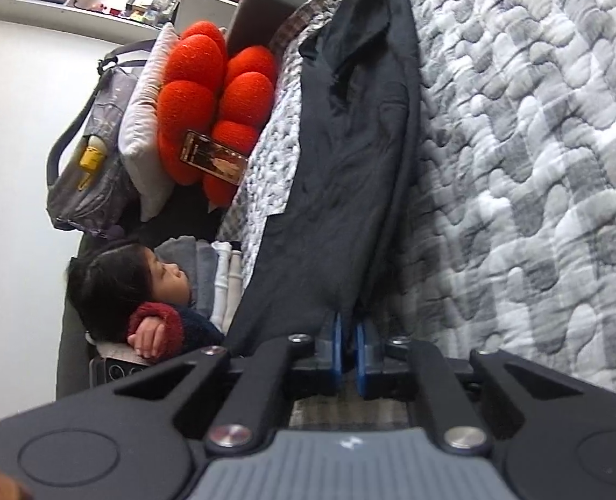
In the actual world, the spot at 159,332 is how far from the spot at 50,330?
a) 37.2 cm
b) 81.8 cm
b)
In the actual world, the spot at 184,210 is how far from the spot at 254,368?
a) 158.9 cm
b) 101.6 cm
b)
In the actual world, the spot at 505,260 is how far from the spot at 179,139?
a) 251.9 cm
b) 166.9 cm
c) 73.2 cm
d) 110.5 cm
c)
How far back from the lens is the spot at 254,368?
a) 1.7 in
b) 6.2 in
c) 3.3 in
c)
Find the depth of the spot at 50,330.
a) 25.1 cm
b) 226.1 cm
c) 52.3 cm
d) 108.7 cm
d)
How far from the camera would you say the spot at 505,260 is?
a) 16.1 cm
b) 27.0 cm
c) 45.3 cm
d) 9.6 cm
a)
